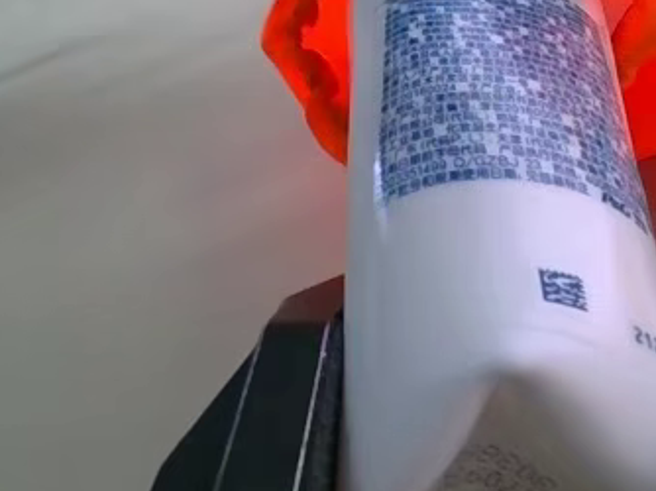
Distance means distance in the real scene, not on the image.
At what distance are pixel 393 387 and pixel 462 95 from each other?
0.04 metres

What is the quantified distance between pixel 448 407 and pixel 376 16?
0.207ft

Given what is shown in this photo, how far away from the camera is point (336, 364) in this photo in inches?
2.88

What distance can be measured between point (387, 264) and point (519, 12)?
0.145 ft

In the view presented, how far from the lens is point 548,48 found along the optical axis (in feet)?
0.30

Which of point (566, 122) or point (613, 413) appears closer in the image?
point (613, 413)

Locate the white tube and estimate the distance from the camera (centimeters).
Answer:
(493, 273), 6.6 centimeters

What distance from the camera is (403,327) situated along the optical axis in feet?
0.22

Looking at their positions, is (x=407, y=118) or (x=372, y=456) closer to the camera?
(x=372, y=456)

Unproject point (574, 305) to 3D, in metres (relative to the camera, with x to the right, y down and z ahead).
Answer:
(0.021, 0.005, 0.063)

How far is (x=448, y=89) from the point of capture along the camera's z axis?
0.09 m

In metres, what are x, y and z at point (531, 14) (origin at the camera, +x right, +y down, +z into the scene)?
(0.026, -0.030, 0.098)

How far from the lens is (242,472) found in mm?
61

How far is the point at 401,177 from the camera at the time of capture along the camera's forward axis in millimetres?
80

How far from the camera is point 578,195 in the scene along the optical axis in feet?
0.24

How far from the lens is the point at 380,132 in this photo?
3.47 inches

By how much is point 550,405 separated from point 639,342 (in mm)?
11

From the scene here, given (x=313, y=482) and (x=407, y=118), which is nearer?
(x=313, y=482)
